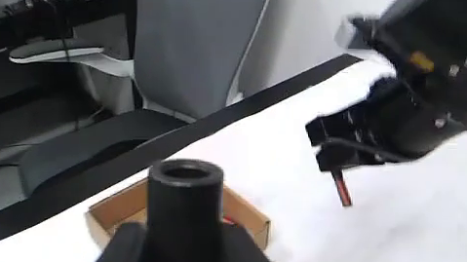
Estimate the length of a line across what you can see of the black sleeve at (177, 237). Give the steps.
Actual size: about 1.7 cm
Edges: (145, 236), (221, 240)
Size in pixels = sqrt((221 - 145)^2 + (240 - 236)^2) = 76 px
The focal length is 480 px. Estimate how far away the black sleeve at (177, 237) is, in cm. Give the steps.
Distance from the camera = focal length * actual size / size in pixels = 480 * 1.7 / 76 = 10.7 cm
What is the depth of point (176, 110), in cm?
127.1
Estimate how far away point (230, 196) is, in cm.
57.2
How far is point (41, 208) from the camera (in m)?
0.633
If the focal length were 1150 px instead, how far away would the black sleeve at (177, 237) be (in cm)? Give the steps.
Distance from the camera = focal length * actual size / size in pixels = 1150 * 1.7 / 76 = 25.7 cm
